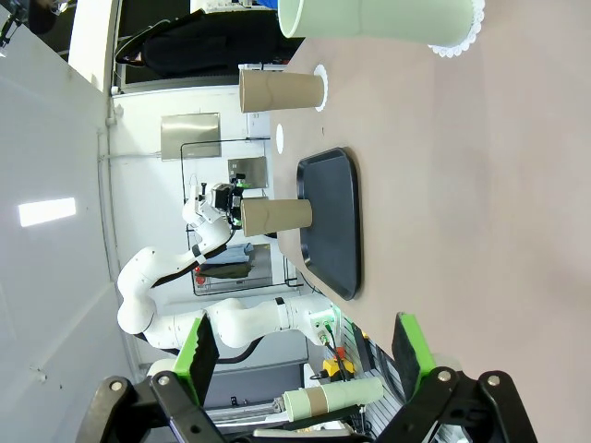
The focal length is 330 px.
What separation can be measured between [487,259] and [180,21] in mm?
2488

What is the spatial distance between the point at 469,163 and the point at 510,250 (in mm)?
88

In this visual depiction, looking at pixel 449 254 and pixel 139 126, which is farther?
pixel 139 126

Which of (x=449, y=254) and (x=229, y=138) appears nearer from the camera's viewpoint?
(x=449, y=254)

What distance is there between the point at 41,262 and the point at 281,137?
94.80 inches

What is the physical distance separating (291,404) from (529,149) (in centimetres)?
74.8

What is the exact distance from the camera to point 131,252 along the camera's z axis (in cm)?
409.7

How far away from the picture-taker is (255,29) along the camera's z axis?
2.049 meters

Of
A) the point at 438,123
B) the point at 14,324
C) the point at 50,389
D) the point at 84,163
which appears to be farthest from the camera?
the point at 84,163

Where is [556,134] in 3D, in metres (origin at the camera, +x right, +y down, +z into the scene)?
(0.181, -0.070, 0.178)

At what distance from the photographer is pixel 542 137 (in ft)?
0.628

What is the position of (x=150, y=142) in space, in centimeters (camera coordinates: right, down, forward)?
(-196.0, -122.4, 407.6)

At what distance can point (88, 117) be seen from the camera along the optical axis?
329.3cm

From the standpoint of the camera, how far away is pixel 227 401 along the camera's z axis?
4870 mm

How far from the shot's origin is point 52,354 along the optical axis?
2071 mm

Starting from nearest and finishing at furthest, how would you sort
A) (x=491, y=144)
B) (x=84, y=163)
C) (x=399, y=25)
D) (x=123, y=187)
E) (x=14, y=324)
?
1. (x=399, y=25)
2. (x=491, y=144)
3. (x=14, y=324)
4. (x=84, y=163)
5. (x=123, y=187)

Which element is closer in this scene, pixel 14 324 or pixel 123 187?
pixel 14 324

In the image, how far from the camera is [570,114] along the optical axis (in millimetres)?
162

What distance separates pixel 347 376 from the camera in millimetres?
981

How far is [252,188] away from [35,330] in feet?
10.320

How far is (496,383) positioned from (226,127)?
4.551 meters

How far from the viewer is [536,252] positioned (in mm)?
211

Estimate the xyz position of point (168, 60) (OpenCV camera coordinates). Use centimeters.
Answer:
(-93.0, -125.2, 206.7)
